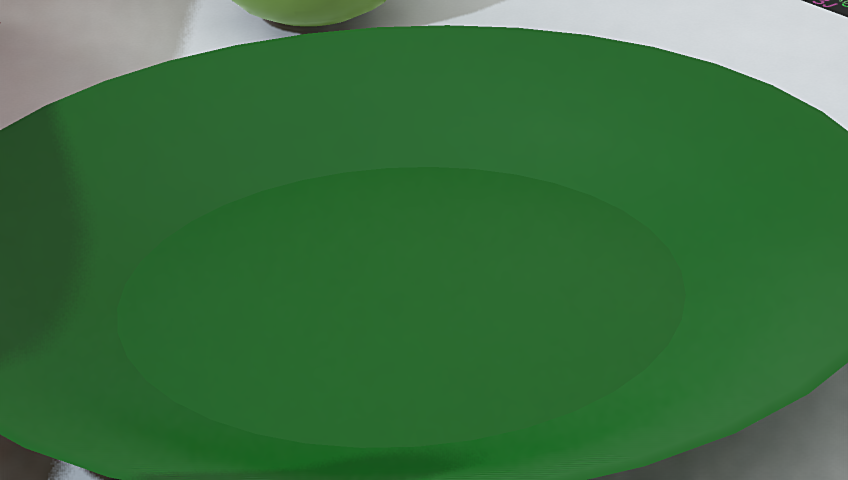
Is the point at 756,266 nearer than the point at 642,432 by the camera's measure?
No

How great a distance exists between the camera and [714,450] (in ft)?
1.291

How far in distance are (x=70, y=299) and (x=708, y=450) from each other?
0.151 m

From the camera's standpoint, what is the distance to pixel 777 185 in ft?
1.522

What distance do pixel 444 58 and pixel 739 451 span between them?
7.00 inches

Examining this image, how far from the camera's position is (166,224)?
1.582 ft

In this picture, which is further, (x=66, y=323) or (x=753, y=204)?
(x=753, y=204)

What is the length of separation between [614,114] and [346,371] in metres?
0.127

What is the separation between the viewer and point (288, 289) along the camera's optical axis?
45.2 cm

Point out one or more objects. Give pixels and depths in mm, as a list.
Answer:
- plate (416, 259): 463 mm

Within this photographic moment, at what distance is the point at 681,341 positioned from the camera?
0.422 meters

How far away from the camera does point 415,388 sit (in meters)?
0.412

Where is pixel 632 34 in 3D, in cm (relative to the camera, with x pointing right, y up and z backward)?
(6.4, 6.3, -59.5)

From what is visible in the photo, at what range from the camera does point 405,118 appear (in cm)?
52.1

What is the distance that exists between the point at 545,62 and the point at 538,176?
0.042 m

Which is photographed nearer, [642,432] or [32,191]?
[642,432]

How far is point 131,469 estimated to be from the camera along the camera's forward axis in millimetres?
354

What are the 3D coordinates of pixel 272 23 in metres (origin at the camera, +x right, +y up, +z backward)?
(-0.048, 0.069, -0.616)
